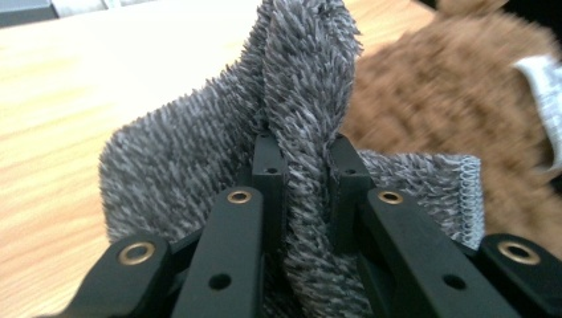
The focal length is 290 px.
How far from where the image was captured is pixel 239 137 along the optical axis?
121 millimetres

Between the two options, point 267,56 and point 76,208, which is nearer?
point 267,56

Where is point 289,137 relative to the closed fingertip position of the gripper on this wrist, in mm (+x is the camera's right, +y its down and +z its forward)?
(-2, -3, -11)

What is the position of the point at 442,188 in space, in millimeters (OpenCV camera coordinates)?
(57, 11, 102)

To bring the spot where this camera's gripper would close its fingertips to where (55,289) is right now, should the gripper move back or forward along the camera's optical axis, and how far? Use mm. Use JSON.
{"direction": "forward", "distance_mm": 60}

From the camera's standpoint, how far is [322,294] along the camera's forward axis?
85mm

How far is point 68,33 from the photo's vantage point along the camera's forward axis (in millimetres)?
317

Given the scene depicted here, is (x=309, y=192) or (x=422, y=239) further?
(x=309, y=192)

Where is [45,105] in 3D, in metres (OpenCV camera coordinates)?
(-0.208, -0.048, 0.252)

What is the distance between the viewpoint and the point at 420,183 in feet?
0.343

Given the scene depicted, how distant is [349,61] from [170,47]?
28.6 centimetres

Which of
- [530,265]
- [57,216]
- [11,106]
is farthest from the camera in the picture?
[11,106]

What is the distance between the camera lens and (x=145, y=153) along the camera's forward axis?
108 millimetres

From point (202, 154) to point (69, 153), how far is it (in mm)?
174

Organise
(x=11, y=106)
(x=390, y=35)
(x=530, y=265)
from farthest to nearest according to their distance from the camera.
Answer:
(x=390, y=35) > (x=11, y=106) > (x=530, y=265)

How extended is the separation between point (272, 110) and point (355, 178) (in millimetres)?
38

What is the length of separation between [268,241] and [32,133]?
9.88 inches

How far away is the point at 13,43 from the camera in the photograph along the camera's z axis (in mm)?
296

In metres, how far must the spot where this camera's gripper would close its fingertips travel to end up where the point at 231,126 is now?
0.030

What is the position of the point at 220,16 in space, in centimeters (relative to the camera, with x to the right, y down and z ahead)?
(-8.0, -19.0, 38.1)

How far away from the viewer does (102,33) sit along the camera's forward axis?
0.325 meters

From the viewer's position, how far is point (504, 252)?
6.0 centimetres

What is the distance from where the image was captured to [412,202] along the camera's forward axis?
7.5 centimetres

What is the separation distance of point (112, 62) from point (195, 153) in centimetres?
25.0

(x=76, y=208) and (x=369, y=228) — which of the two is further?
(x=76, y=208)

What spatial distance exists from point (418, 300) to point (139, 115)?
264mm

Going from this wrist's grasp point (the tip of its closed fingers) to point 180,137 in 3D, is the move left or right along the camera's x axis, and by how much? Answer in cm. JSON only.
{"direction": "left", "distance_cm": 4.4}
